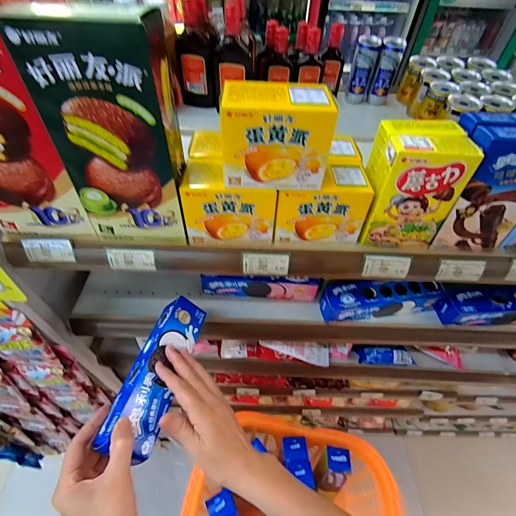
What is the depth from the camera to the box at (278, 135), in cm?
31.9
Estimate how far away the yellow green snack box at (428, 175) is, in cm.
37.0
